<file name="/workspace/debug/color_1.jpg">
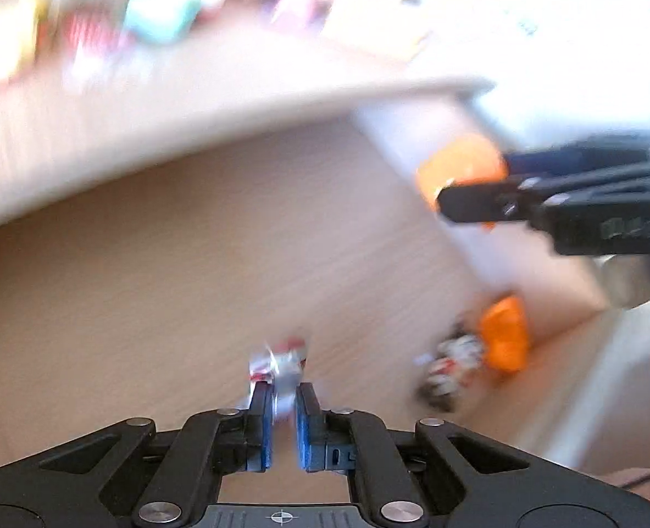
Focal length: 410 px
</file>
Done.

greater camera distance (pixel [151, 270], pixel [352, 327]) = pixel [352, 327]
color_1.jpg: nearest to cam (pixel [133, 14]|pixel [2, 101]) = pixel [2, 101]
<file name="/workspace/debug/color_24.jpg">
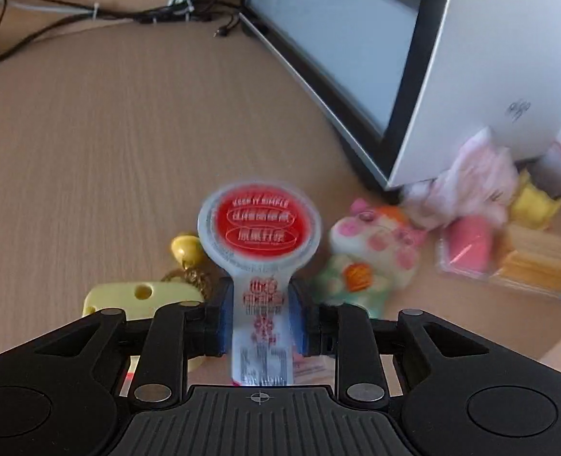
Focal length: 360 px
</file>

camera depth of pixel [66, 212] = 20.5 cm
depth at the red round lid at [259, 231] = 15.1 cm
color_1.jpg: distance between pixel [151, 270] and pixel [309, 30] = 19.0 cm
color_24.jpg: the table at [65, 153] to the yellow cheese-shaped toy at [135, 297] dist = 16.3 cm
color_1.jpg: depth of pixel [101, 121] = 15.4 cm
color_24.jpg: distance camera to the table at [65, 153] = 24.2 cm
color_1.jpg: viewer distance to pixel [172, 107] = 17.3 cm
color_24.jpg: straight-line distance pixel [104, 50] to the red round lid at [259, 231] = 37.2 cm
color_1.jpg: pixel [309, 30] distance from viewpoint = 24.4 cm
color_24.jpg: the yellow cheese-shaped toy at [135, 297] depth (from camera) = 15.0 cm
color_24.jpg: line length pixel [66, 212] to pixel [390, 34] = 22.8 cm
